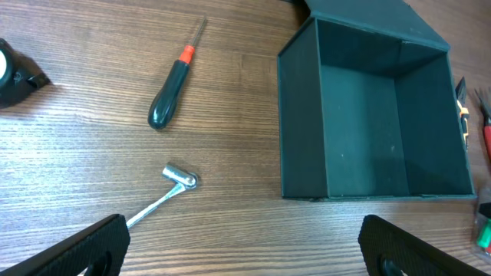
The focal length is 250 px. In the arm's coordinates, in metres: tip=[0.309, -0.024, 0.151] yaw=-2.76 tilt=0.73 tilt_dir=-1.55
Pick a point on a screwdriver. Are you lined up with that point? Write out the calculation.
Screwdriver: pixel (164, 104)
Going straight down, the gripper lands at: (194, 206)
Offset right in the image ≈ -0.037 m
Offset up in the image ≈ 0.096 m
Image right, in the arm's axes = (cos(yaw), sin(yaw)) = (cos(-2.76), sin(-2.76)) = (-0.928, -0.372)
Image up, in the arm's axes = (-sin(yaw), cos(yaw)) = (0.372, -0.928)
Move = offset right * image right + offset up * image up = -0.037 * (-0.928, -0.372) + 0.096 * (0.372, -0.928) = (0.070, -0.075) m
New position = tip + move = (0.309, -0.024) + (0.070, -0.075) = (0.379, -0.099) m
Distance to move = sqrt(0.070^2 + (-0.075)^2) = 0.103 m
Lined up (within 0.02 m)? 0.103 >= 0.02, so no
